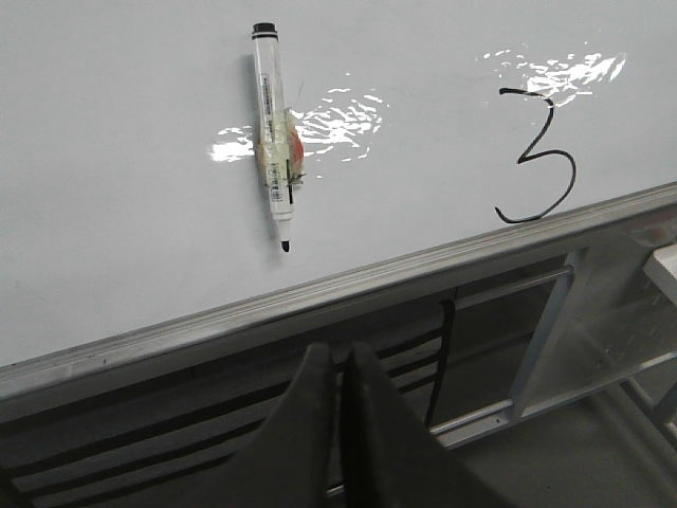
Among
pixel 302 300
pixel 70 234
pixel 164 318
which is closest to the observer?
pixel 70 234

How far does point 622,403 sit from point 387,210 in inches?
44.39

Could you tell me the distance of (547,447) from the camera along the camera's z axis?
113.9 cm

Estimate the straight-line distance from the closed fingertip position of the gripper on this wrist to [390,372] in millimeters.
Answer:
412

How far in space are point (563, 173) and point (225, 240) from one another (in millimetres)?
260

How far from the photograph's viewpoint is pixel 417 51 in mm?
358

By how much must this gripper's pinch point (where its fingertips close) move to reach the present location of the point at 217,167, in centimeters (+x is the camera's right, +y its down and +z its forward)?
(-7.6, -7.4, 21.2)

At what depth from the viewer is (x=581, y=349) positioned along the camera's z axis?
669mm

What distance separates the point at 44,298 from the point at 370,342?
0.872ft

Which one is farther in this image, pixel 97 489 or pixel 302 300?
pixel 97 489

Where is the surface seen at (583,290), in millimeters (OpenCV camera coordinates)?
(259, 61, 558)

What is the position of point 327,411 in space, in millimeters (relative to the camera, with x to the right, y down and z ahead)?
(-2, 29, 86)

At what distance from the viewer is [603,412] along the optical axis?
47.23 inches

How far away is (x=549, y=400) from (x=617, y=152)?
45.6 centimetres

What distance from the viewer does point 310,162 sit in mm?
346

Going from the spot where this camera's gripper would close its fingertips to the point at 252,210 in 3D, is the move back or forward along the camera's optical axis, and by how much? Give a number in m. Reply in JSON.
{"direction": "forward", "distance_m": 0.222}

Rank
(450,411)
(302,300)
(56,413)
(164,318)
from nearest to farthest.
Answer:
1. (164,318)
2. (302,300)
3. (56,413)
4. (450,411)

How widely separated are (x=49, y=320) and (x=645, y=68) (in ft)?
1.509

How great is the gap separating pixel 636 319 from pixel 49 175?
675 millimetres

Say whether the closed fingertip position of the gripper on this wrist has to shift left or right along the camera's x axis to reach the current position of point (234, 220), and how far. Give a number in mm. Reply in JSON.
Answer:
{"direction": "left", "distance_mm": 67}

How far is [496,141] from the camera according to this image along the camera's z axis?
384 mm

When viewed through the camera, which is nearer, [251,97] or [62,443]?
[251,97]

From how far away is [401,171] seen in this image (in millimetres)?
366

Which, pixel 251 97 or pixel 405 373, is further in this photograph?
pixel 405 373

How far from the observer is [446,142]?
1.222 ft

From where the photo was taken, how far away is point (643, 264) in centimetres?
57.9

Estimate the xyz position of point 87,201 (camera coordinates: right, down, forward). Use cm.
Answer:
(-14.8, -1.8, 31.0)
